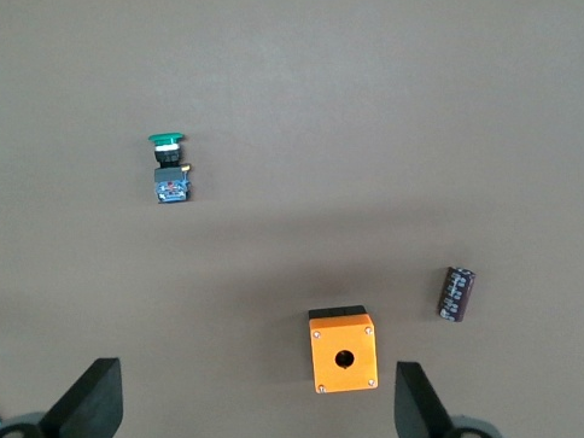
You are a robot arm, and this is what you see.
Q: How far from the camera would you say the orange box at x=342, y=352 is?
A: 21.7 in
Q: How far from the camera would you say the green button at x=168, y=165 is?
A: 21.0 in
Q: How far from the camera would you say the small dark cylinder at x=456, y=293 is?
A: 22.3 in
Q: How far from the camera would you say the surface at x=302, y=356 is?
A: 23.7 in
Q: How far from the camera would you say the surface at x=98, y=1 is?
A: 20.6 in
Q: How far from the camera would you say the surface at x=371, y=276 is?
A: 23.0 in
